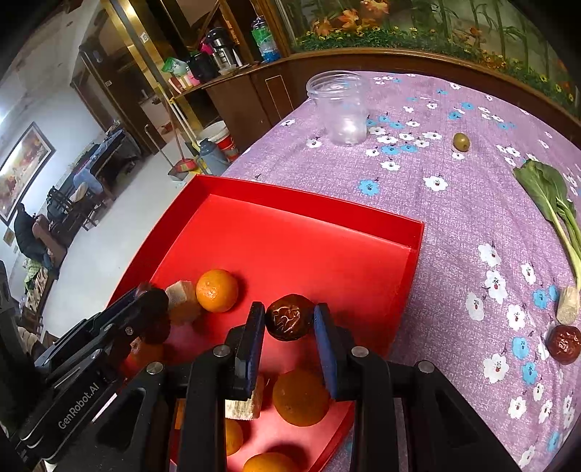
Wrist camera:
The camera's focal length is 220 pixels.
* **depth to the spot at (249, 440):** 11.5 cm
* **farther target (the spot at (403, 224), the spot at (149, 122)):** the spot at (149, 122)
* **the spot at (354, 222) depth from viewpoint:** 17.1 cm
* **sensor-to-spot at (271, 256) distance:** 18.9 cm
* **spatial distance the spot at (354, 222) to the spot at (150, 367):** 16.4 cm
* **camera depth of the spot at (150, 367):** 6.2 cm
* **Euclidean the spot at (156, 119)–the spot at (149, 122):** 79.1 cm
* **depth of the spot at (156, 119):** 314.2 cm
